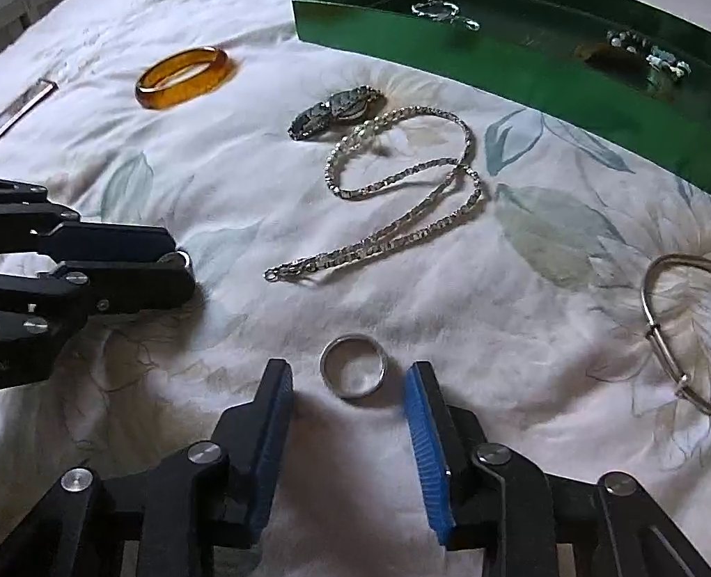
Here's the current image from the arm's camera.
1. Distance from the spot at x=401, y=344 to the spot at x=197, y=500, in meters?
approx. 0.08 meters
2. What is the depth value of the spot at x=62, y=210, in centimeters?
approx. 15 centimeters
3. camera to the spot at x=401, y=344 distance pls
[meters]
approx. 0.13 meters
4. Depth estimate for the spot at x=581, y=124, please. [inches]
approx. 7 inches
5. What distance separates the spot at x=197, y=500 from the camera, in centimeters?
approx. 7 centimeters
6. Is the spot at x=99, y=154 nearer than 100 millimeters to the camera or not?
no
